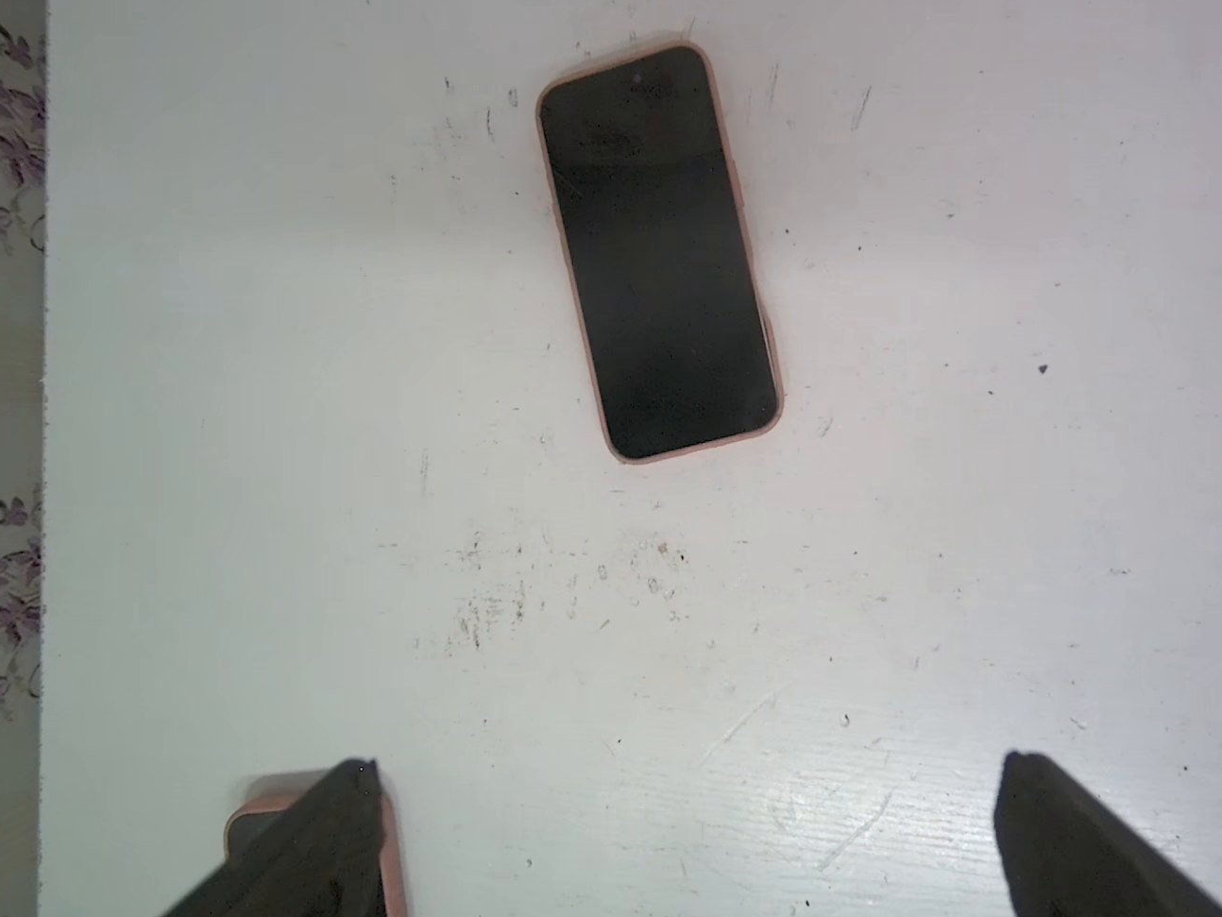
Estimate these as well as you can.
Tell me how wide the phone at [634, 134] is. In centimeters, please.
Just about 7.2 centimeters.

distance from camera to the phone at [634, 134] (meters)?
Approximately 0.254 meters.

